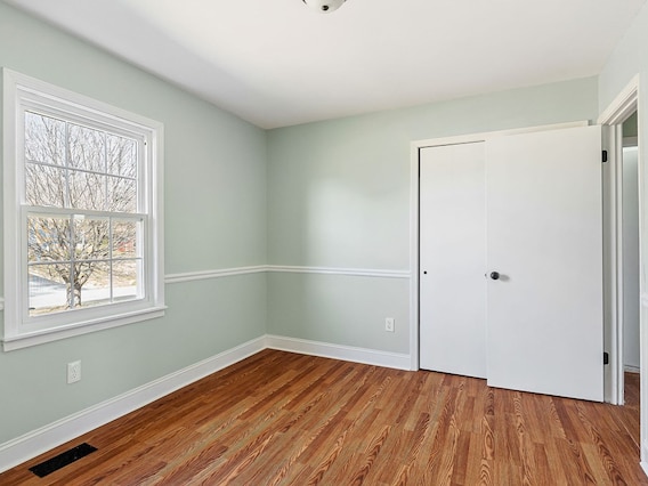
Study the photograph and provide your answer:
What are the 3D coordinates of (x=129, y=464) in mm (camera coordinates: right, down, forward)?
(-1043, 1188, 1932)

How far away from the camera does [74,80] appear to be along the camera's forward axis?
7.19 feet

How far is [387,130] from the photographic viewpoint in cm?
357

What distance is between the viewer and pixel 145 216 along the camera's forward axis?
107 inches

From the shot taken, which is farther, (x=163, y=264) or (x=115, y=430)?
(x=163, y=264)

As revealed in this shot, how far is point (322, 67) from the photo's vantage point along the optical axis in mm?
2689

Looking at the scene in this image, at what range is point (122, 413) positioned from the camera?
246cm

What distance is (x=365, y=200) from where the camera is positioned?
145 inches

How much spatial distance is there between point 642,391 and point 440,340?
1.48 m

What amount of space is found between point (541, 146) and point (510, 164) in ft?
0.79

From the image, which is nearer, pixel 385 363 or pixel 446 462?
pixel 446 462

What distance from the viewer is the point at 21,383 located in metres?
1.93

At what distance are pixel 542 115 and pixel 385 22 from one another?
168cm

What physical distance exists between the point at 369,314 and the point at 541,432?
1666mm

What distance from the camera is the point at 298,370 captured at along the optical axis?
11.2 ft

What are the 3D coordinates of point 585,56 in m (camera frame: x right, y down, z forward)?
(1.78, -1.27, 2.58)

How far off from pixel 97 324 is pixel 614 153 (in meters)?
3.82

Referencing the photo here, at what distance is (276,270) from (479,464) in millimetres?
2661

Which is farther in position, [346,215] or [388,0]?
[346,215]

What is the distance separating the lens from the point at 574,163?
2.83 m

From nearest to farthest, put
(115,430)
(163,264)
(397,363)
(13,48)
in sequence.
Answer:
(13,48)
(115,430)
(163,264)
(397,363)

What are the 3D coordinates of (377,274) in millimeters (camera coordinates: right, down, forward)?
(512, 306, 3616)

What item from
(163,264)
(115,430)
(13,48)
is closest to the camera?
(13,48)
